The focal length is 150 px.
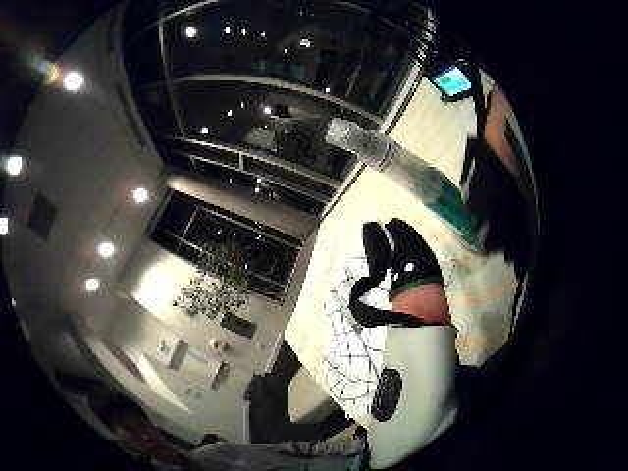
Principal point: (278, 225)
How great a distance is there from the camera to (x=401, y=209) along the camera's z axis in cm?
34.9

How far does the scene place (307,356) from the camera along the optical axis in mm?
485

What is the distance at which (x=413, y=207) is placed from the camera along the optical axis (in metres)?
0.303

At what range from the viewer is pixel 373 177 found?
57.7 cm

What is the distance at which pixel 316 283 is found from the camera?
0.775 meters
